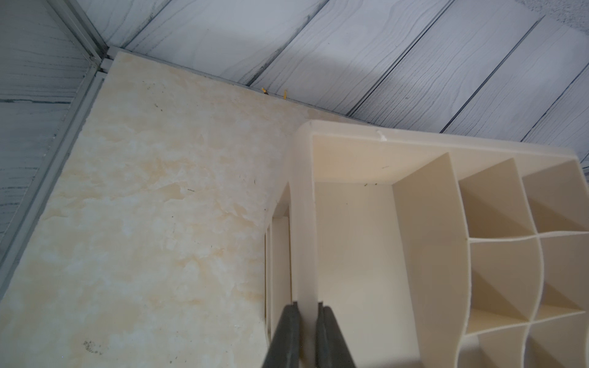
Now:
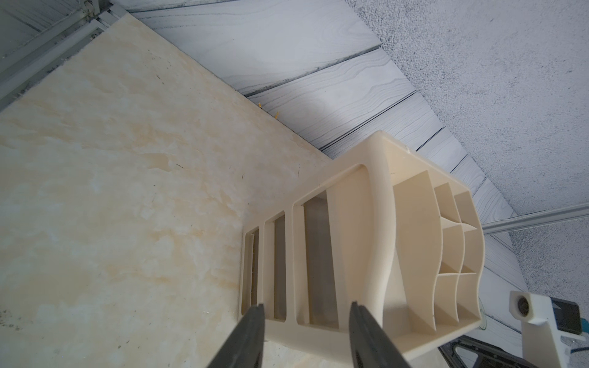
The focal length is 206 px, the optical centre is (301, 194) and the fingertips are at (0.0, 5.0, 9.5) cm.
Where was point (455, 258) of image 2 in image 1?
[523, 296]
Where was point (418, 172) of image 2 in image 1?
[431, 159]
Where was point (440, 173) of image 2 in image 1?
[477, 150]
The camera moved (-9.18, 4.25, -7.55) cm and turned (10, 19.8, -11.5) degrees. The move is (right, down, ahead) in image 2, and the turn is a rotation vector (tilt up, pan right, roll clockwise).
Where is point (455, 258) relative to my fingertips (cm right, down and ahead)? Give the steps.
In image 1: (523, 296)
Lens distortion: small
Corrected for the turn = (523, 296) rotated by (-10, -19.8, 11.5) degrees = (400, 345)
Shift in y = 345 - 258 = 87 px
Pixels from centre = 345 - 194 = 151 px
Depth = (focal length * move down - pixels from centre * move ahead) / shift = (206 * 4.25 - 151 * (-7.55)) / 87 = (875.5 - (-1140.05)) / 87 = 2015.55 / 87 = 23.2 cm
Right of the camera: about 17.3 cm
Down from the camera: about 6.7 cm
Offset = (right, down, depth) - fingertips = (17.3, 6.7, 23.2) - (0.0, 5.0, 9.5) = (17.3, 1.7, 13.7) cm
Between the fingers? no
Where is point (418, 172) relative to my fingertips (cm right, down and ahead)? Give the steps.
In image 1: (431, 159)
Lens distortion: small
Corrected for the turn = (431, 159) rotated by (-10, -19.8, 11.5) degrees = (347, 214)
Shift in x = 347 - 418 = -71 px
Pixels from centre = 347 - 301 = 46 px
Depth = (focal length * move right - pixels from centre * move ahead) / shift = (206 * (-9.18) - 46 * (-7.55)) / (-71) = (-1891.08 - (-347.3)) / (-71) = -1543.78 / (-71) = 21.7 cm
Right of the camera = (x - centre x) * depth / focal length = (418 - 301) * 21.7 / 206 = 12.3 cm
Down from the camera = (y - centre y) * depth / focal length = (172 - 194) * 21.7 / 206 = -2.3 cm
Offset = (right, down, depth) - fingertips = (12.3, -2.3, 21.7) - (0.0, 5.0, 9.5) = (12.3, -7.3, 12.2) cm
Between the fingers? no
